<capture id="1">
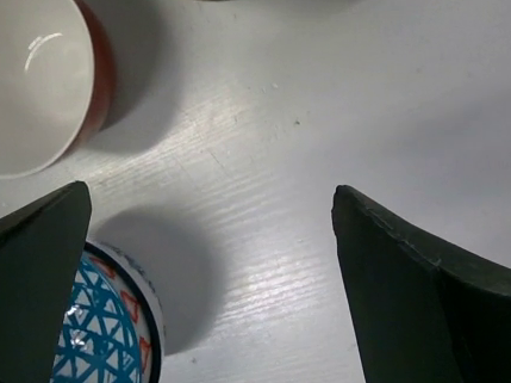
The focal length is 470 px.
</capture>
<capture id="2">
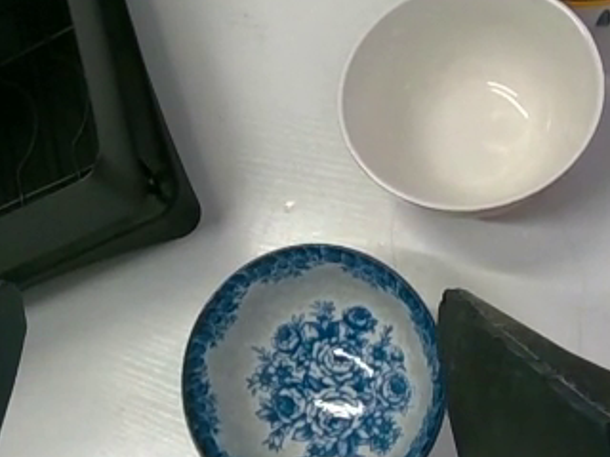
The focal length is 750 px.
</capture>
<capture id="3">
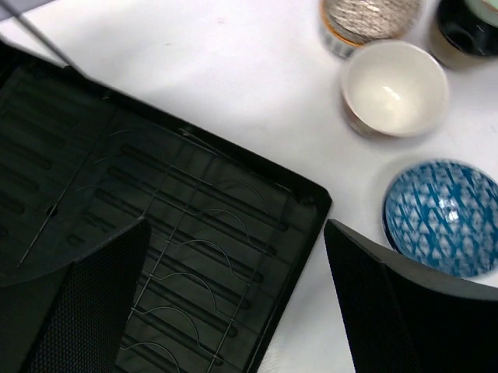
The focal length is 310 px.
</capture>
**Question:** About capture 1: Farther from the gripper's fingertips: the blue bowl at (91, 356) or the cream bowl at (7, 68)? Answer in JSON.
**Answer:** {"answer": "cream bowl"}

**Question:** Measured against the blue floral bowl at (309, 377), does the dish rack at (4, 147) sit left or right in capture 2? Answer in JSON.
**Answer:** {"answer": "left"}

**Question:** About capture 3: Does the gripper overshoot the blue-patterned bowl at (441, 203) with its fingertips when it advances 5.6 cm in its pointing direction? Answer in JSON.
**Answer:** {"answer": false}

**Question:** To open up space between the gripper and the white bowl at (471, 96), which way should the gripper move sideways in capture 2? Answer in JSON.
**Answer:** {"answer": "left"}

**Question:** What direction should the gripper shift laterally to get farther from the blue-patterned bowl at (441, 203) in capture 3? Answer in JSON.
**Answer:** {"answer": "left"}

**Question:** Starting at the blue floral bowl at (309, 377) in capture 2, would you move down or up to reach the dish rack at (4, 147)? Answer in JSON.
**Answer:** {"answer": "up"}

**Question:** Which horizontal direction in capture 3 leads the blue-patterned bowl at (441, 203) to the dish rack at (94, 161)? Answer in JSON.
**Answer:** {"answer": "left"}

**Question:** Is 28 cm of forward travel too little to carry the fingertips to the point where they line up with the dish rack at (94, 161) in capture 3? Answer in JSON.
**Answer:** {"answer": false}

